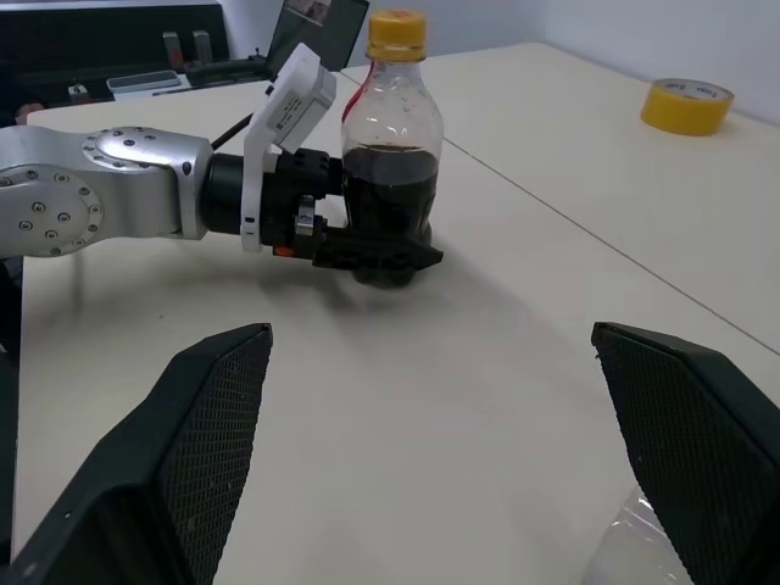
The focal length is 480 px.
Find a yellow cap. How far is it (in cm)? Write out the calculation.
Pixel: (396, 31)
Opposite edges: (369, 35), (424, 35)
Apparent span = 424 - 369 = 55 px
Physical span ≈ 2.9 cm
Depth = focal length × physical span / apparent span = 480 × 2.9 / 55 = 25.3 cm
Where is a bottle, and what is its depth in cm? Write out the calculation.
Pixel: (391, 124)
Opposite edges: (344, 118), (442, 129)
Apparent span = √((442 - 344)² + (129 - 118)²) = 99 px
Physical span ≈ 5.7 cm
Depth = focal length × physical span / apparent span = 480 × 5.7 / 99 = 27.6 cm
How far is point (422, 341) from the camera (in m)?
0.296
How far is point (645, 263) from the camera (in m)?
0.366
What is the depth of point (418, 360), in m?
0.285
